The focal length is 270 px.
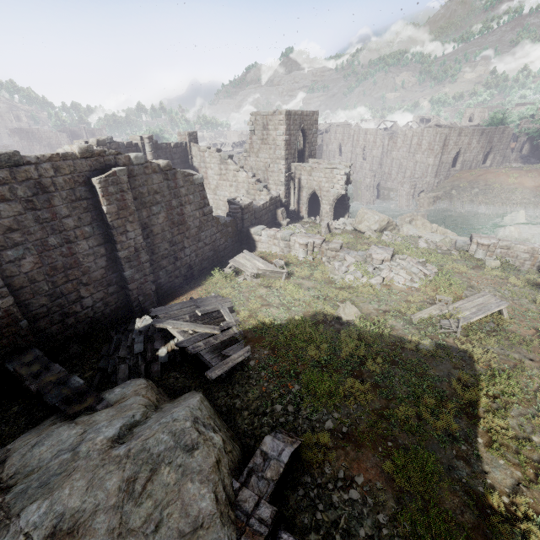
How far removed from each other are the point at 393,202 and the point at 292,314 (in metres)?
38.3

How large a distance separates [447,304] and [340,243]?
6.71 meters

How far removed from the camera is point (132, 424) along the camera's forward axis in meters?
6.53

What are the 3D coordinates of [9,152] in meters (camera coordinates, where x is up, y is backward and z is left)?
(3.56, -8.16, 7.87)

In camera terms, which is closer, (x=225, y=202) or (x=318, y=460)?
(x=318, y=460)

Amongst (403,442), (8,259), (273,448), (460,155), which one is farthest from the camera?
(460,155)

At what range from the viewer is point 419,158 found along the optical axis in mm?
42750

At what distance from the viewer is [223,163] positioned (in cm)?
2428

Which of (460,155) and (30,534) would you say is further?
(460,155)

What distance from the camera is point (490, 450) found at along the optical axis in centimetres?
668

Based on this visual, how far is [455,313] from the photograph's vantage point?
11.5 m

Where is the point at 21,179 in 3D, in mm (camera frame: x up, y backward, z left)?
(2890, -8602, 7916)

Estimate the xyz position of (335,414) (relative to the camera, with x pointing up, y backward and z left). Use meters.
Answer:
(-4.22, -7.88, -1.91)

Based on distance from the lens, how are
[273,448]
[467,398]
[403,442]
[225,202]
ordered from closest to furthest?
[273,448], [403,442], [467,398], [225,202]

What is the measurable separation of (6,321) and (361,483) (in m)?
11.6

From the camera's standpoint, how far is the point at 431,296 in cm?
1299

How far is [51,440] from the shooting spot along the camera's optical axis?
6371 mm

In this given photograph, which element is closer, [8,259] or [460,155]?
[8,259]

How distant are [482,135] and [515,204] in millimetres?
15571

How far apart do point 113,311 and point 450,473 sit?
13310 millimetres

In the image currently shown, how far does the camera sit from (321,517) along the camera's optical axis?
5.78 metres

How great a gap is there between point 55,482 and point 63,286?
722cm

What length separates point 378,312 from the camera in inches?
480
